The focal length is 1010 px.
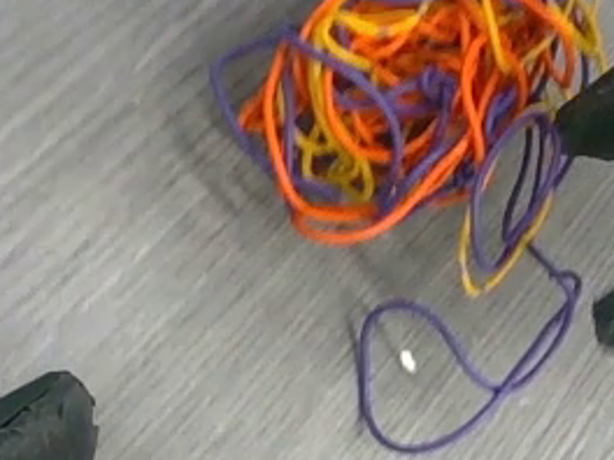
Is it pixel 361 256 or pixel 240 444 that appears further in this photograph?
pixel 361 256

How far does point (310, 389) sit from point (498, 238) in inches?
2.67

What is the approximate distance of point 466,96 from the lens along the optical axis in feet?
0.680

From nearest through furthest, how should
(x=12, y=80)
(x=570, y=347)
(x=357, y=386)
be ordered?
(x=12, y=80)
(x=357, y=386)
(x=570, y=347)

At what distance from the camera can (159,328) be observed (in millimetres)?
208

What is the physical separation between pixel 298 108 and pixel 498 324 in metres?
0.081

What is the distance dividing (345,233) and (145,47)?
5.8 cm

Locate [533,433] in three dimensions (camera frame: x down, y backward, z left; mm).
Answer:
(52, -252, -58)

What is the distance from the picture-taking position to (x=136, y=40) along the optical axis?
0.711 ft

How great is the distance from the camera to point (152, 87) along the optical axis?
8.54 inches

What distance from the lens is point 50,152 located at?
0.668ft

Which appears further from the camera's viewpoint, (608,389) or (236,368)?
(608,389)

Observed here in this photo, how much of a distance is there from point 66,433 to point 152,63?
10.1cm

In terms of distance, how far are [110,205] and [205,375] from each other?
40mm

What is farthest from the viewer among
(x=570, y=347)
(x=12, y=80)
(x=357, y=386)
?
(x=570, y=347)

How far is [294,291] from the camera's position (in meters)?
0.225

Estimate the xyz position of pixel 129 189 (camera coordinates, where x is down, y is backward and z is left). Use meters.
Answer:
(-0.008, -0.210, 0.036)

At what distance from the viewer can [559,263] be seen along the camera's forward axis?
26.7 centimetres

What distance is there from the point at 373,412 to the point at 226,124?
0.073 m

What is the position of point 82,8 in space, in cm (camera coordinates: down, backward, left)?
(-4.5, -21.2, 4.5)

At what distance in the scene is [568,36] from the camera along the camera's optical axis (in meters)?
0.222

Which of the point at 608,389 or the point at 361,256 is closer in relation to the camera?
the point at 361,256

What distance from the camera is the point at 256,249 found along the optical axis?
22.2cm
